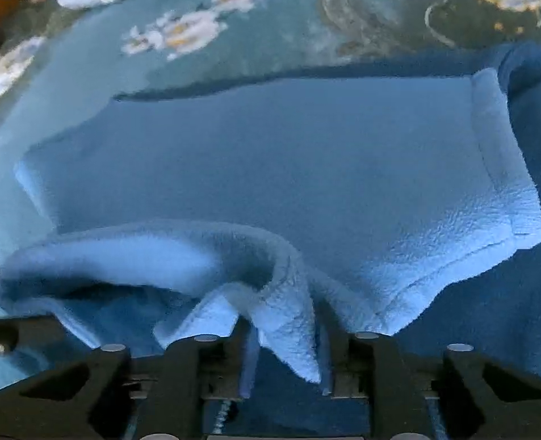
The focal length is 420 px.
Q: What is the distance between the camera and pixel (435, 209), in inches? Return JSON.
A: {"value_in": 7.2}
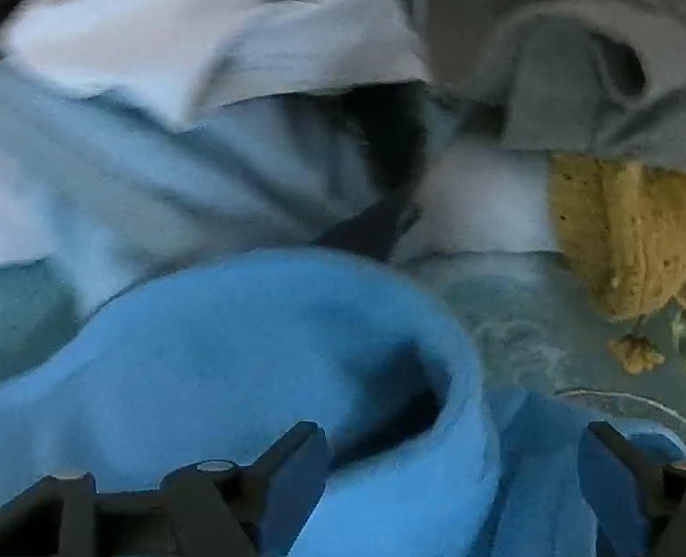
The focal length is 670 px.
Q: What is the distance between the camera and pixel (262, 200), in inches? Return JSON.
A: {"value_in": 9.2}
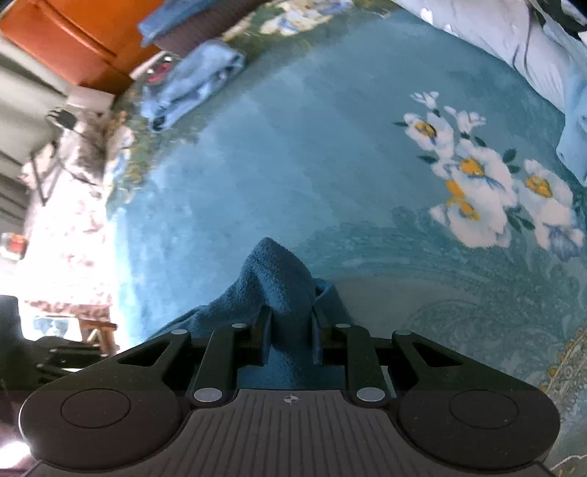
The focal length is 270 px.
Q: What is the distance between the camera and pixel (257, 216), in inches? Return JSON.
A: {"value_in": 11.8}
